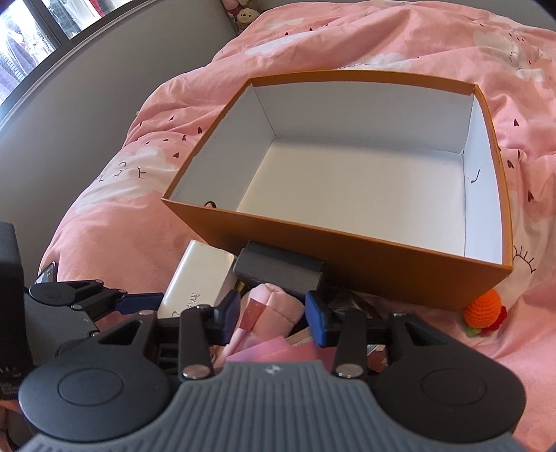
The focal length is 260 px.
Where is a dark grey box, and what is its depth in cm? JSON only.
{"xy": [278, 271], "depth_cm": 21.9}
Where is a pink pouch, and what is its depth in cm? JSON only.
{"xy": [275, 303], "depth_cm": 18.3}
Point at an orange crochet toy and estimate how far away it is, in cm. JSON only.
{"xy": [483, 309], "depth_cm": 17.4}
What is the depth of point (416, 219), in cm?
26.6
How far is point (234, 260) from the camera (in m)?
0.238
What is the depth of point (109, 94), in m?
1.031
